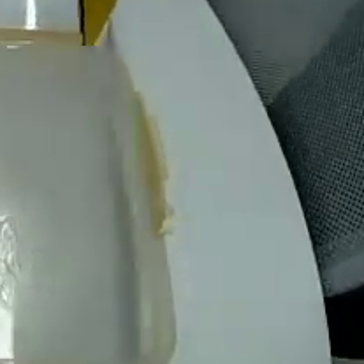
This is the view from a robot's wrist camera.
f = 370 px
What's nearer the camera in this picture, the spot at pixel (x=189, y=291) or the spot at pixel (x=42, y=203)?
The spot at pixel (x=42, y=203)

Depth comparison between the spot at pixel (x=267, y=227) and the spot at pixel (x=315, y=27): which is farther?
The spot at pixel (x=315, y=27)

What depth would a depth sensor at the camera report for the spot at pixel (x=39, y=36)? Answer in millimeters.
185 mm

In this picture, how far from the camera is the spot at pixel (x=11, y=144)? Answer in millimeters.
157 mm

